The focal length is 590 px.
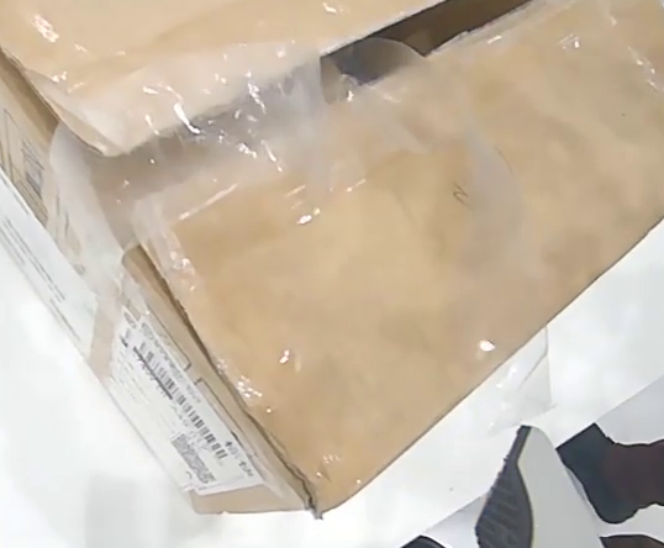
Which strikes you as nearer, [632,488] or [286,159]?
[286,159]

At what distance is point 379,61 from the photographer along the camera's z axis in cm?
25.5

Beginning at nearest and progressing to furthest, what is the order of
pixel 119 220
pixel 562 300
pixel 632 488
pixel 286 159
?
pixel 119 220, pixel 286 159, pixel 562 300, pixel 632 488

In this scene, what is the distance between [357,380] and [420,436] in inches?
1.22

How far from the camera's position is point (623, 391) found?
0.48 m

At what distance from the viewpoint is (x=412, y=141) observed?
0.812 feet

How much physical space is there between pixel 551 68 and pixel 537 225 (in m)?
0.08

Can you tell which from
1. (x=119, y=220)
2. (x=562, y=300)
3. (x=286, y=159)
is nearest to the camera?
(x=119, y=220)

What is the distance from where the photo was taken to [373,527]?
353 mm

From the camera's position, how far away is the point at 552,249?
0.27m

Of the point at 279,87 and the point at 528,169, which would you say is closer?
the point at 279,87

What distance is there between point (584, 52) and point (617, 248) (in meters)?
0.09

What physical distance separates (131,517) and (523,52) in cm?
29.3

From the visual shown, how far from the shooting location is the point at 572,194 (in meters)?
0.28

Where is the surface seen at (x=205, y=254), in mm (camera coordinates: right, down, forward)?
(-39, -6, 186)

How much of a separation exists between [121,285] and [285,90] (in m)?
0.09

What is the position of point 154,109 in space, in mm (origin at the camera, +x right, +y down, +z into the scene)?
(-55, -52, 191)

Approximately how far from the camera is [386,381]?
0.21 meters

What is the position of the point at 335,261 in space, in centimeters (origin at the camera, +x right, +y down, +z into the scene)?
(0.1, -0.4, 21.3)

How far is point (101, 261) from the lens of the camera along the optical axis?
19.8cm

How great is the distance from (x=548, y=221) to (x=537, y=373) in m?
0.21

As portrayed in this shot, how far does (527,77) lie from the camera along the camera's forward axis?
11.45 inches

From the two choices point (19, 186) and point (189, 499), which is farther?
point (189, 499)
